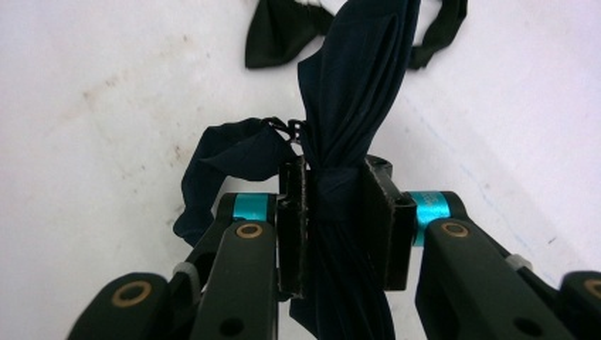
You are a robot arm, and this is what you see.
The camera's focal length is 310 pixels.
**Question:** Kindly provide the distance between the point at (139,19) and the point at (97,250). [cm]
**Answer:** about 15 centimeters

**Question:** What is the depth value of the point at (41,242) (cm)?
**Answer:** about 17 centimeters

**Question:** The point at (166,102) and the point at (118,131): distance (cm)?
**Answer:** about 3 centimeters

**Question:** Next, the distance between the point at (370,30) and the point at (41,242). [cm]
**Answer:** about 20 centimeters

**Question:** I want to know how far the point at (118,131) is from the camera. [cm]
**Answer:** about 18 centimeters

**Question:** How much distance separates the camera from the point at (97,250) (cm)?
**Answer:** about 17 centimeters

